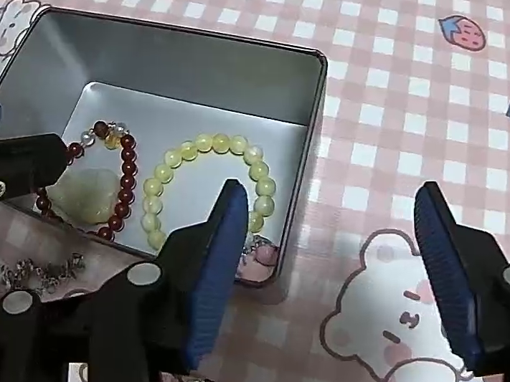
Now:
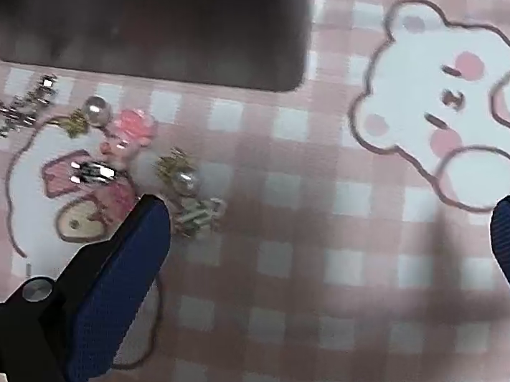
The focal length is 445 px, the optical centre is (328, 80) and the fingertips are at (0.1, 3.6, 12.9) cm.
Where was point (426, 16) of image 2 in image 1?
[397, 246]
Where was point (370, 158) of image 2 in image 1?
[333, 363]
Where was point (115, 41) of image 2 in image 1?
[133, 252]
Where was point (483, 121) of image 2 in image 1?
[432, 338]
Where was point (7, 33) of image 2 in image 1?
[41, 214]
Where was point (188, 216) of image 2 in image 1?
out of view
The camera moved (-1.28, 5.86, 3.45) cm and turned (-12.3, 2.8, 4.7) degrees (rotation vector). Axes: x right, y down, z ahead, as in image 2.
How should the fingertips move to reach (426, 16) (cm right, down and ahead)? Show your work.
Same point in image 1: (397, 246)
Lens distortion: too large to triangulate
Estimated depth ≈ 17.8 cm
Right of the camera = (x - centre x) × depth / focal length = (426 - 328) × 17.8 / 445 = 3.9 cm
Down from the camera = (y - centre y) × depth / focal length = (16 - 80) × 17.8 / 445 = -2.6 cm
From the fingertips = (right, down, depth) - fingertips = (3.9, -2.6, 17.8) - (0.1, 3.6, 12.9) = (3.8, -6.2, 4.9) cm
Between the fingers? no
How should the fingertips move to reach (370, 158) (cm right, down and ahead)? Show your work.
Same point in image 1: (333, 363)
Lens distortion: too large to triangulate
Estimated depth ≈ 15.6 cm
Right of the camera = (x - centre x) × depth / focal length = (370 - 328) × 15.6 / 445 = 1.5 cm
Down from the camera = (y - centre y) × depth / focal length = (158 - 80) × 15.6 / 445 = 2.7 cm
From the fingertips = (right, down, depth) - fingertips = (1.5, 2.7, 15.6) - (0.1, 3.6, 12.9) = (1.4, -0.9, 2.7) cm
Between the fingers? no
